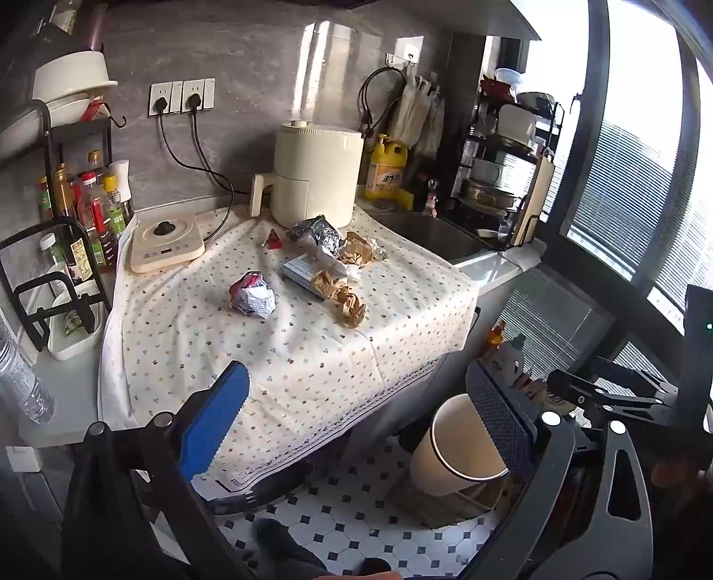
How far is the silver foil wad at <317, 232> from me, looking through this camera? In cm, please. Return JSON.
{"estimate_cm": 55.5}
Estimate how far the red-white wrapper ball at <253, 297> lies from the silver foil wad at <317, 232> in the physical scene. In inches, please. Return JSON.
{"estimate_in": 8.9}
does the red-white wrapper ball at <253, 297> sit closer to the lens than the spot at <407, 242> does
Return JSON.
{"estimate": true}
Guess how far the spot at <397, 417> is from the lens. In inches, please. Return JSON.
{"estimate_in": 36.4}
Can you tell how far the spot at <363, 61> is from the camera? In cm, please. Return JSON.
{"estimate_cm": 67.2}
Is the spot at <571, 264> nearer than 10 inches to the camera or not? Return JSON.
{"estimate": false}
